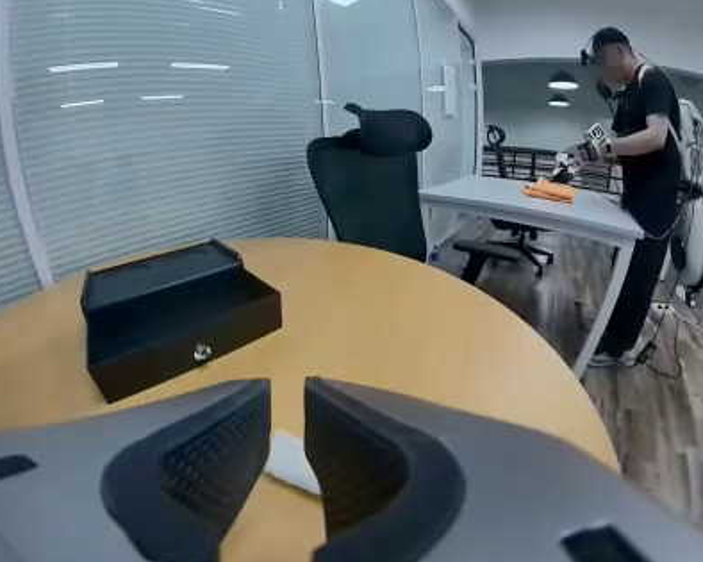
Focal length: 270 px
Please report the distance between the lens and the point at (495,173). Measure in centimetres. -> Approximately 382.8 cm.
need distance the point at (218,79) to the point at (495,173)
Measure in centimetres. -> Approximately 420.3 cm.
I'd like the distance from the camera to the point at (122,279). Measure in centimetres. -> Approximately 32.0 cm.
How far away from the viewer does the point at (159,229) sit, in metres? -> Approximately 0.650 m.
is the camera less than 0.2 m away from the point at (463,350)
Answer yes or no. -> No.
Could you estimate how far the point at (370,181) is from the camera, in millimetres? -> Approximately 841 mm.
